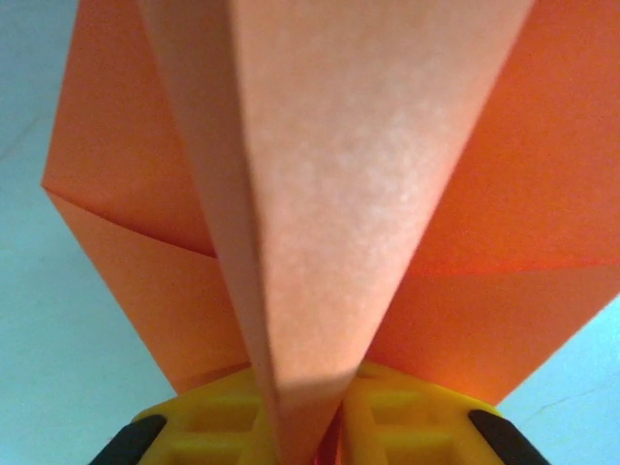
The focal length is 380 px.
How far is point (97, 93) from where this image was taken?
72 millimetres

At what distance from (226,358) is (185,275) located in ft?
0.077

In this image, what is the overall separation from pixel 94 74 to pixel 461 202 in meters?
0.075

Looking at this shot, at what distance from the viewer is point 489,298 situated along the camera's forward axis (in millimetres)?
84

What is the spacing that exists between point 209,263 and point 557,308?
0.079 meters

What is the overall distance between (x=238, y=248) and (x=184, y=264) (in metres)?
0.035

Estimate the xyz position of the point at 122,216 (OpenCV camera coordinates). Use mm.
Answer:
(-40, -3, 80)

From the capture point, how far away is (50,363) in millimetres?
91

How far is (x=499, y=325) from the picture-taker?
8.6 centimetres

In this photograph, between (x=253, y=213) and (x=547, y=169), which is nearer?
(x=253, y=213)

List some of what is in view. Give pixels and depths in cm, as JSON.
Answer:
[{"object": "paper plane", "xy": [329, 194], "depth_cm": 4.8}]

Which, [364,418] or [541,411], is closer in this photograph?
[364,418]

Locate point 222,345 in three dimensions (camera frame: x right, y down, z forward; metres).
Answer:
(-0.021, 0.027, 0.089)

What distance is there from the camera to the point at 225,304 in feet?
0.277

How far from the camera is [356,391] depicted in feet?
0.233

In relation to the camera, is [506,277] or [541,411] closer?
[506,277]

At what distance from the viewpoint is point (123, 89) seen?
0.072 metres

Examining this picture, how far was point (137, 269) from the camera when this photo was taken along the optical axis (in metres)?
0.083
